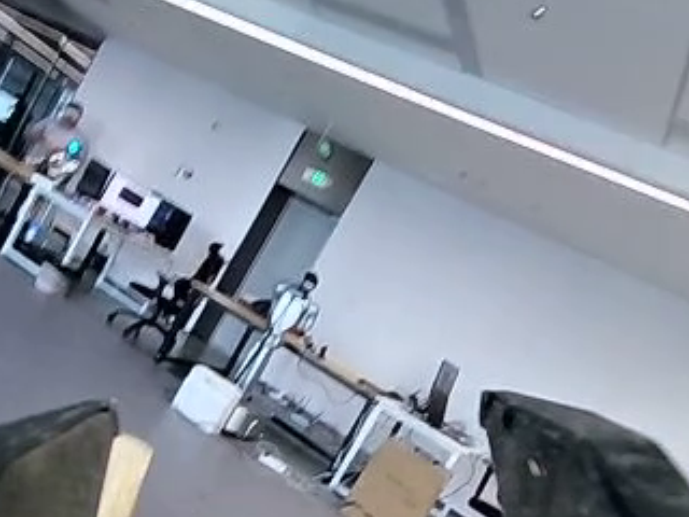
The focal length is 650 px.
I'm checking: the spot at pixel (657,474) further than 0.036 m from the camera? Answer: Yes.
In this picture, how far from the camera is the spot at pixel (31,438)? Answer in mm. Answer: The spot at pixel (31,438) lies at roughly 74 mm from the camera.
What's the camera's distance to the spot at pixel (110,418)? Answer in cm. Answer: The spot at pixel (110,418) is at a depth of 9.4 cm.
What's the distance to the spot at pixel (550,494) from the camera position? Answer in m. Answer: The z-distance from the camera to the spot at pixel (550,494) is 0.076 m.
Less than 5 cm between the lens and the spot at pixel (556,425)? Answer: No.
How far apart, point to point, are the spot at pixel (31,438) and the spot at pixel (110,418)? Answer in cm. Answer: Measured in 3D, the distance from the spot at pixel (31,438) to the spot at pixel (110,418) is 2.0 cm.
